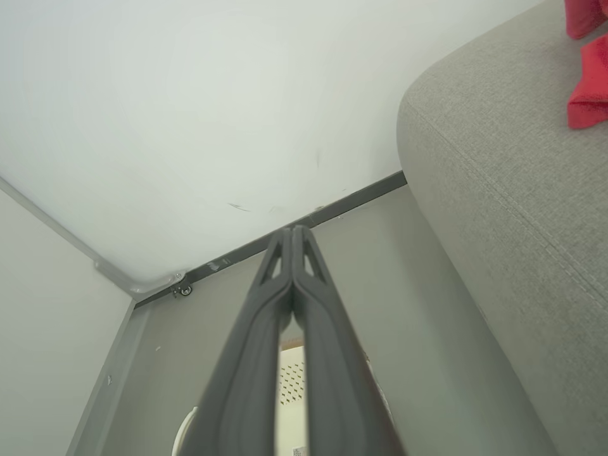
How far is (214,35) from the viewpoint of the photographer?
0.654 meters

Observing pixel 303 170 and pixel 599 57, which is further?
pixel 303 170

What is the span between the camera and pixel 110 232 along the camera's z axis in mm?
939

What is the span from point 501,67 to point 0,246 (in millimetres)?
1076

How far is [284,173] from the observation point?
2.808 feet

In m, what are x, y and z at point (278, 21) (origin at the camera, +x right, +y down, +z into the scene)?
(-0.052, -0.411, 0.649)

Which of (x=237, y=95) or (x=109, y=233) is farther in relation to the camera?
(x=109, y=233)

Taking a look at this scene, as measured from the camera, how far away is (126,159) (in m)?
0.802

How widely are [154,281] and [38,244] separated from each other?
355mm

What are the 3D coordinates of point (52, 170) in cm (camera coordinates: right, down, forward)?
(-68.9, -16.0, 80.7)

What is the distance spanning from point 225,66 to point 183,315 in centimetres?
72.4

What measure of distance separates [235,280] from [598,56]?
35.20 inches

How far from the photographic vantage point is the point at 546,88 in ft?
0.996

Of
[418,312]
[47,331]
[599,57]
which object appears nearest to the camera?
[599,57]

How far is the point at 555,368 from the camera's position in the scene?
24.3 centimetres

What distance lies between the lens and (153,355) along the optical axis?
0.898 m

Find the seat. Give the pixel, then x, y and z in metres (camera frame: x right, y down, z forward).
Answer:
(536, 209), at (0.181, -0.014, 0.260)

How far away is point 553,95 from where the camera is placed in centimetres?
29.3
